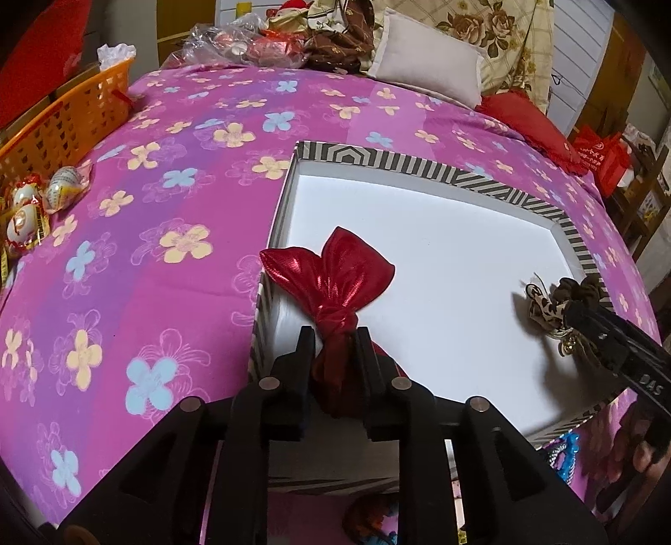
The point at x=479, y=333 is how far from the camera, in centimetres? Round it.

~15 cm

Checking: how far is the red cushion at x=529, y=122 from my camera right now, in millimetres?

~511 mm

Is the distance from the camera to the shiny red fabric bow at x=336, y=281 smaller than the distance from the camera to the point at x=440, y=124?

Yes

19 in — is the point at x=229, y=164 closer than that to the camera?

Yes

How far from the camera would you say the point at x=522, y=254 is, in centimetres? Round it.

~21 cm

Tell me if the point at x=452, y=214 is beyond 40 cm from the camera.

No

